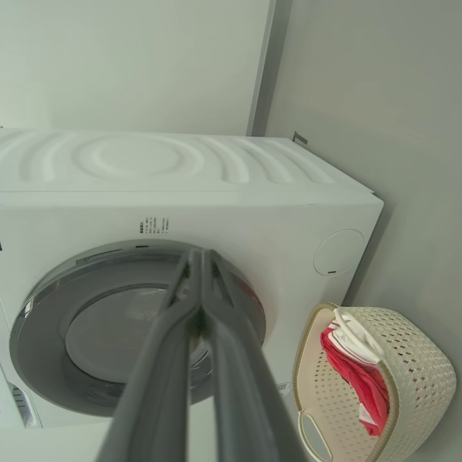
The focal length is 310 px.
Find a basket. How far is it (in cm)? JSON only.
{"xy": [322, 402], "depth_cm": 59.0}
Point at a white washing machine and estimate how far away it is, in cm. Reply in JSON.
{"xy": [49, 222], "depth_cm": 46.7}
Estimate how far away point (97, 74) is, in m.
0.929
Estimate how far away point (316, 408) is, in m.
0.601
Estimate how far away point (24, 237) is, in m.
0.471
